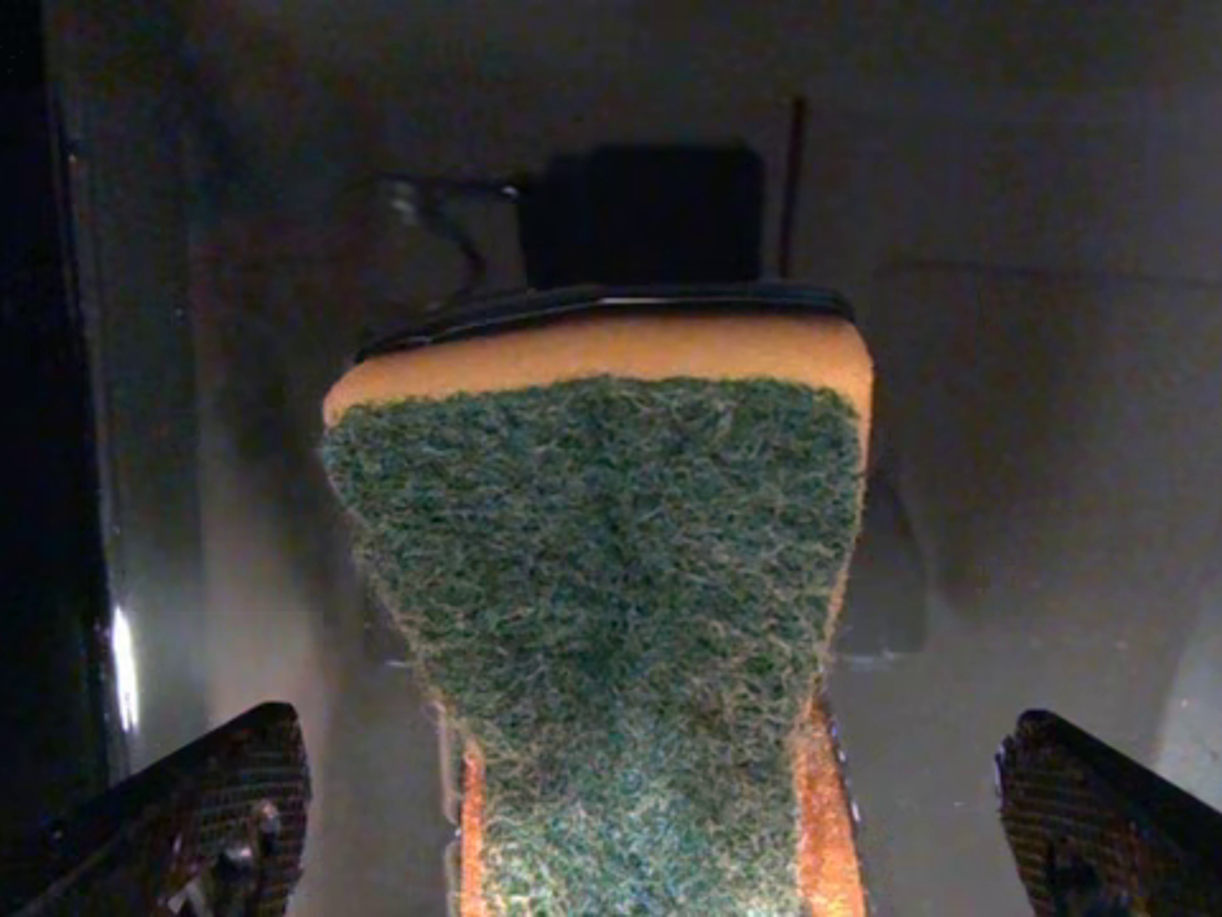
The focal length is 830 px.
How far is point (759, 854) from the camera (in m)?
0.083
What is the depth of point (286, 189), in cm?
9.4
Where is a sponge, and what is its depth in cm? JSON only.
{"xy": [594, 469], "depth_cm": 7.1}
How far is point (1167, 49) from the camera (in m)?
0.093
